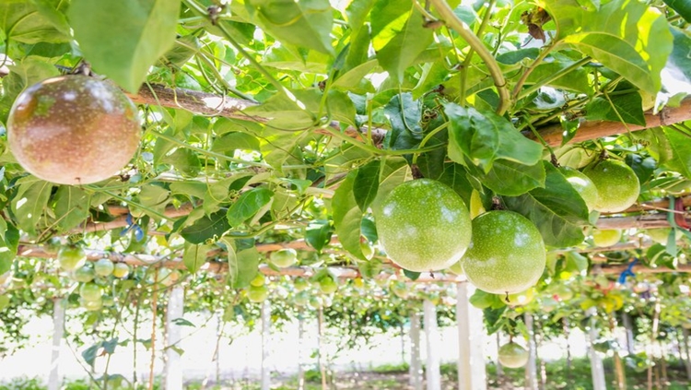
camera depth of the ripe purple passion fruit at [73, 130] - 42 cm
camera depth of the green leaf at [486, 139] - 48 cm
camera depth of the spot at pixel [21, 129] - 42 cm
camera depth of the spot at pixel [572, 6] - 50 cm
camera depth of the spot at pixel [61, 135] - 41 cm
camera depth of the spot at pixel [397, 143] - 60 cm
